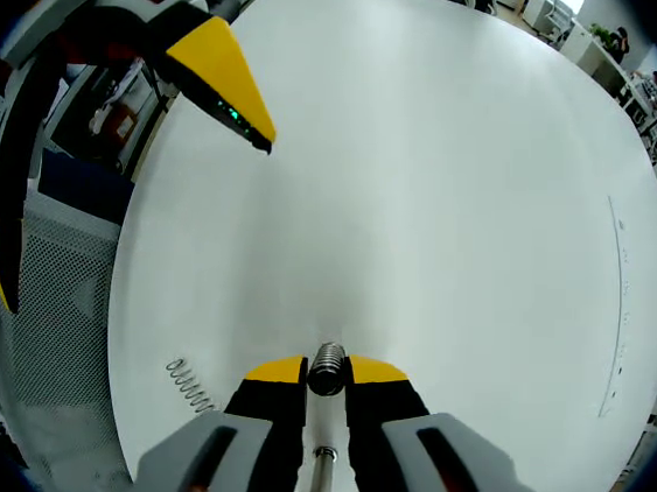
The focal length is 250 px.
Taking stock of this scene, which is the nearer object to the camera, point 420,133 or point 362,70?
point 420,133

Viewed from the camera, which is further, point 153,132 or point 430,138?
point 153,132

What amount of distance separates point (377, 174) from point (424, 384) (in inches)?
5.88

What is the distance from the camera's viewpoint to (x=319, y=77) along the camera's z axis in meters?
0.198

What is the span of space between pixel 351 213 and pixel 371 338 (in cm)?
8.3

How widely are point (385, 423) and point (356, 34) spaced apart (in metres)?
0.352

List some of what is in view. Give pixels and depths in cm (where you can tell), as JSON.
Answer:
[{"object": "spring", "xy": [326, 364], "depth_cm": 10.2}, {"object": "metal shank", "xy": [321, 466]}]

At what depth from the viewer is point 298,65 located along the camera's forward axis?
20.4 centimetres

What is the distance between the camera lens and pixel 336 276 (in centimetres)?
15.5

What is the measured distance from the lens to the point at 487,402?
126 mm

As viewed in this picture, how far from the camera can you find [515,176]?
0.540 feet

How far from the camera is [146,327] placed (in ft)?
0.498

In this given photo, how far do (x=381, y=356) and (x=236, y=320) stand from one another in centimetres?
9.7

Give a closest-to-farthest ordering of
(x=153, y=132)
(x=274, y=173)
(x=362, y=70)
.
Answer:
1. (x=274, y=173)
2. (x=362, y=70)
3. (x=153, y=132)

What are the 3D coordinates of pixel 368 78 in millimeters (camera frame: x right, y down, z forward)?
(38, -161, 195)

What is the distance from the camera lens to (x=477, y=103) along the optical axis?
0.185 m

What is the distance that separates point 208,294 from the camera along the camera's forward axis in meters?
0.156

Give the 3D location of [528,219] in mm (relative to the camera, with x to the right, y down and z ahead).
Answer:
(167, -21, 155)
